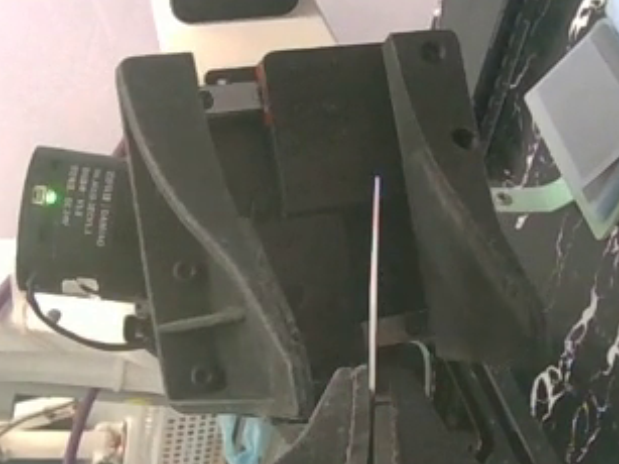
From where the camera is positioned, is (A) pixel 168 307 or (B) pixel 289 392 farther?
(A) pixel 168 307

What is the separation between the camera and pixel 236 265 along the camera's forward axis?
0.21 m

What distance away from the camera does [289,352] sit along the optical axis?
0.604 feet

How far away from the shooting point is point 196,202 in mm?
224

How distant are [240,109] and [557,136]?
25.9 cm

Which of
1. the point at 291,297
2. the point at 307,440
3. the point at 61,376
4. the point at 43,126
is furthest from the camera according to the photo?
the point at 43,126

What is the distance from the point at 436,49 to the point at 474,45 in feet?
1.17

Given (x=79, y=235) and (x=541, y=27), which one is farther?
(x=541, y=27)

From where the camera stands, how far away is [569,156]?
0.46 meters

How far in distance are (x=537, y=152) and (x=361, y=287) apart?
1.046ft

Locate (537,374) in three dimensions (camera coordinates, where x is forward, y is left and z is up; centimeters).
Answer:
(50.5, -13.6, -8.4)

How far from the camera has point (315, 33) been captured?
29.3 centimetres

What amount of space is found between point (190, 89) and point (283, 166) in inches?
1.40

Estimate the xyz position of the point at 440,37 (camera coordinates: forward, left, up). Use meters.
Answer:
(0.273, -0.041, 0.060)

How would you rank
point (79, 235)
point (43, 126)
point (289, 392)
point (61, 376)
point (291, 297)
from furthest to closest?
point (43, 126) → point (61, 376) → point (79, 235) → point (291, 297) → point (289, 392)

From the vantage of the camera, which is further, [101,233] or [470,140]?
[101,233]

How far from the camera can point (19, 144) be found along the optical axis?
2.695 feet

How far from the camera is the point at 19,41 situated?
2.573ft

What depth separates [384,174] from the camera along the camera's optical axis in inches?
10.60

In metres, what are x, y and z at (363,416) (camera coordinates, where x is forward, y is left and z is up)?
(0.115, -0.007, -0.025)

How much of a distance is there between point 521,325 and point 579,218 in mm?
310

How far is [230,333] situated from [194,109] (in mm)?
62

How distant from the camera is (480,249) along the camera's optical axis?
216mm
